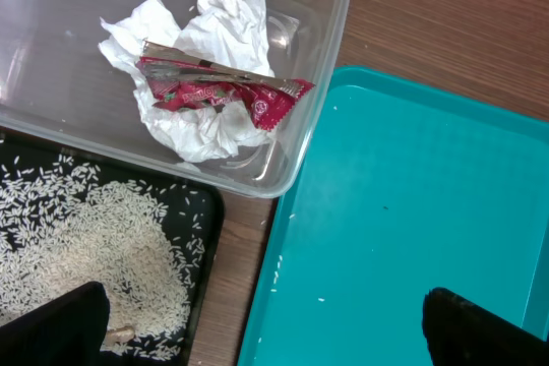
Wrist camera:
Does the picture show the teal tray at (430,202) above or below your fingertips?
above
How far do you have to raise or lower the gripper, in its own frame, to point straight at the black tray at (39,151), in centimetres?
down: 3.2 cm
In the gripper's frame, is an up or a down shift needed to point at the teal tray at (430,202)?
down
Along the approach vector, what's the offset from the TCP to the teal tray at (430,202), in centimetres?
22.3 cm
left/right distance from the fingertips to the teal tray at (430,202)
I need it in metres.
right: 0.167 m
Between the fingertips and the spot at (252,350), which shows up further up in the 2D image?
the fingertips
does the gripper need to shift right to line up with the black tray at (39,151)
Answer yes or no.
no
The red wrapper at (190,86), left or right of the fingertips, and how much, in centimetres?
left: 6.0 cm
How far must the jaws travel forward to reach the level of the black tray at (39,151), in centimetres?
20.6 cm
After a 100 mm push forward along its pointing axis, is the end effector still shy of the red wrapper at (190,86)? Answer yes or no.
yes
